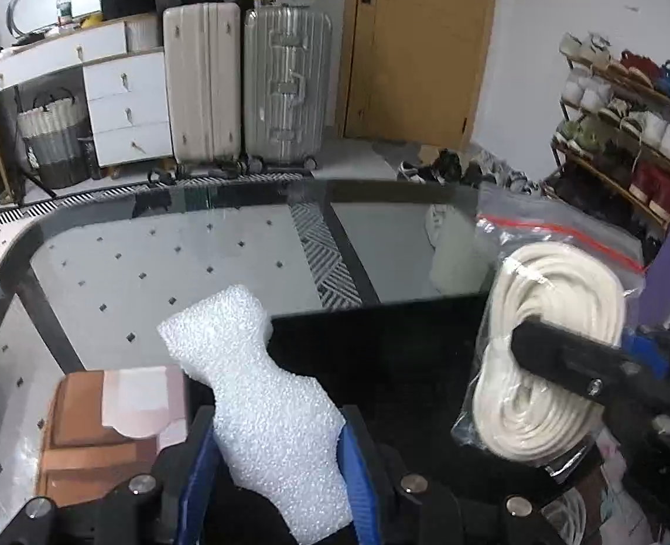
How far into the scene is pixel 457,179, counting from the camera? Measure in metres. Answer in a sentence.
The depth of pixel 457,179 is 1.60 m.
More than 3 m between the camera and pixel 225,161?
no
quick q: pixel 516,395 under 0.3 m from the cam?
yes
Give me the range from the camera to pixel 468,139. Measure in metres. Answer in a sentence.
Pixel 468,139 has a depth from the camera of 2.23 m.
Pixel 547,450 — depth? Measure in metres. Answer in a sentence.
Pixel 547,450 lies at roughly 0.11 m from the camera.
